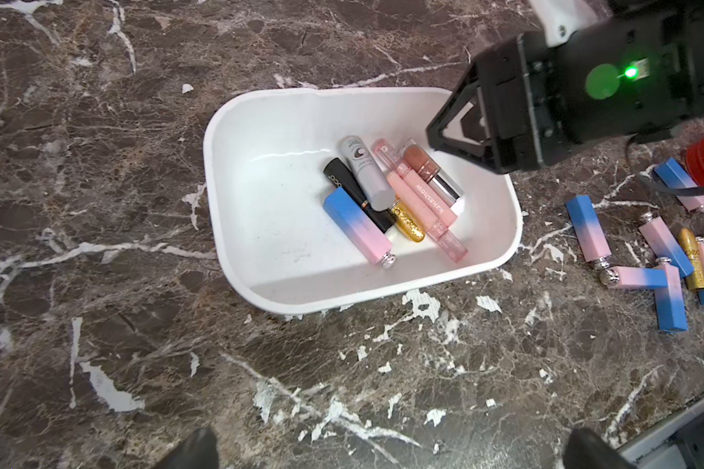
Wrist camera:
<question>Is the white storage box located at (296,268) on the gripper's line, within 5 centimetres?
A: No
B: Yes</question>
<answer>A</answer>
<question>Along the gripper's pointing direction, would the white storage box lie beyond a 30 centimetres advance?
A: No
B: Yes</question>
<answer>A</answer>
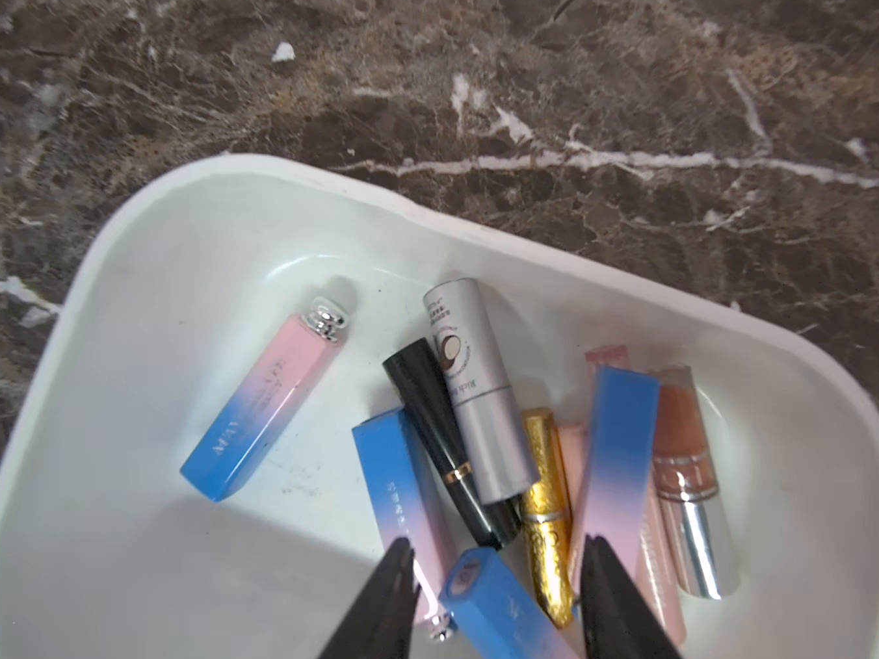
<question>Is the gold glitter lipstick on the gripper's line, within 3 centimetres?
A: No
B: Yes</question>
<answer>A</answer>
<question>Along the gripper's pointing direction, would the pink-to-blue square lipstick tube located at (404,500) lie beyond a 10 centimetres advance?
A: Yes
B: No</question>
<answer>B</answer>
